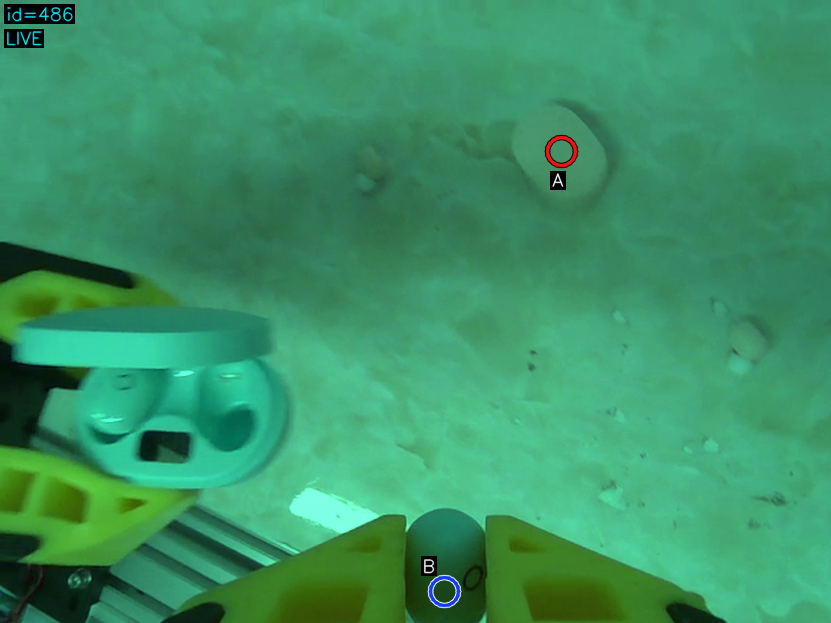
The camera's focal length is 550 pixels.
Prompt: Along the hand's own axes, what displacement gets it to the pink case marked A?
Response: I can touch the pink case marked A with my fingertips by moving 64 mm to the right, 35 mm up and 240 mm forward.

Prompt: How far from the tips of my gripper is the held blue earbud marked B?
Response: The straight-line distance between the gripper tips and the held blue earbud marked B is 11 mm.

